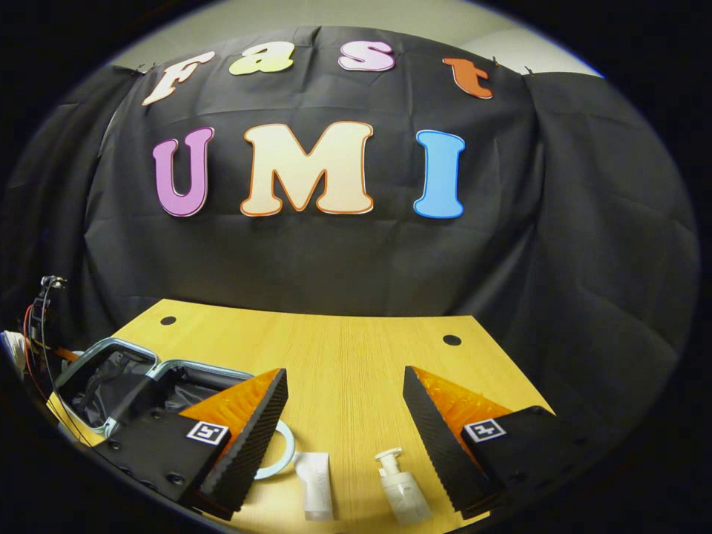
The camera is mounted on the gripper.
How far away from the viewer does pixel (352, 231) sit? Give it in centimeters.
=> 65.9 cm
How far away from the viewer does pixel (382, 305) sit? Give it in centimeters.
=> 74.1 cm
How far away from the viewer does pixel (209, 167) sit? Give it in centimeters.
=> 54.6 cm
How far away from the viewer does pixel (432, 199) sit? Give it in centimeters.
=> 64.6 cm
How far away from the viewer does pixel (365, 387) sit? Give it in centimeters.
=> 43.3 cm
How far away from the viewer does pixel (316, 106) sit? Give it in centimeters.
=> 53.4 cm
